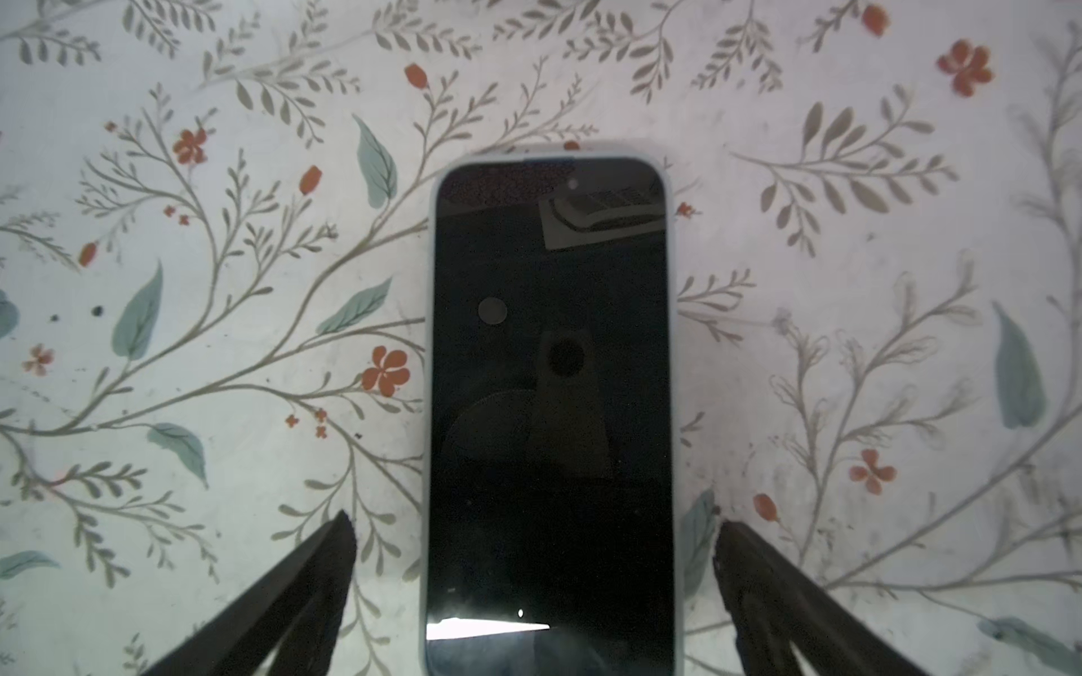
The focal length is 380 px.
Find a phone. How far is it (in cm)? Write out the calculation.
Pixel: (550, 581)
Edge pixels: (429, 414), (672, 414)
Span in the image = 672 − 429 = 243 px
Real span ≈ 7.5 cm
Depth = focal length × real span ÷ span in the image = 380 × 7.5 ÷ 243 = 11.7 cm
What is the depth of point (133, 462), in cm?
12.8
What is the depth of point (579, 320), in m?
0.120
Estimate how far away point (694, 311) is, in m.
0.122
